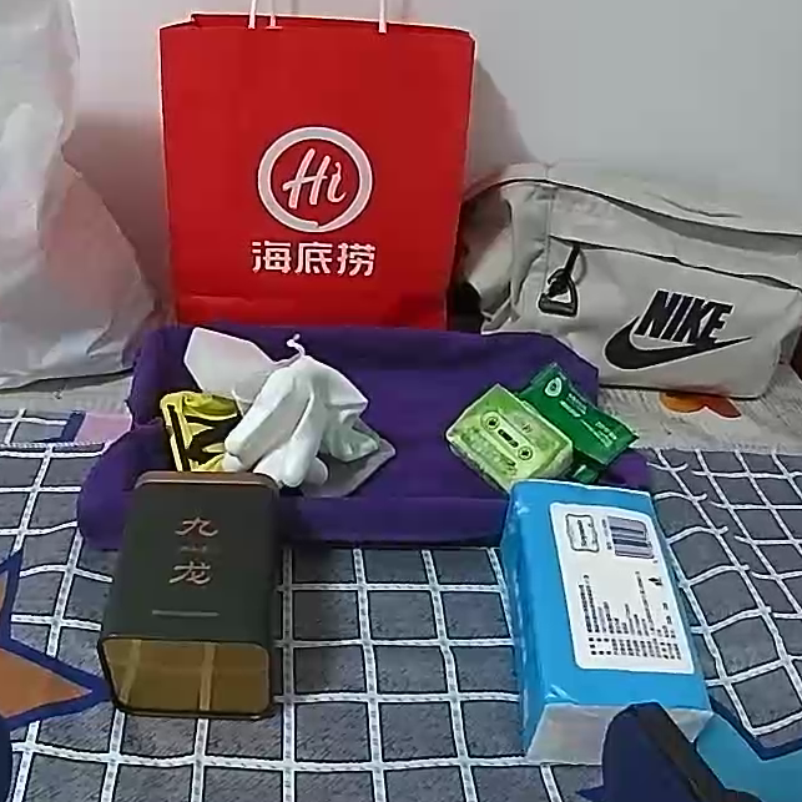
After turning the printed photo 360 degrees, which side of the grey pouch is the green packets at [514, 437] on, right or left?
left

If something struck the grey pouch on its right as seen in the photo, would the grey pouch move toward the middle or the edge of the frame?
the middle

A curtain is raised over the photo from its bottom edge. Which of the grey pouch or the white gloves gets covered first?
the white gloves

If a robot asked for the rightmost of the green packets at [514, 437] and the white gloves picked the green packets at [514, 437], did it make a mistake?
no

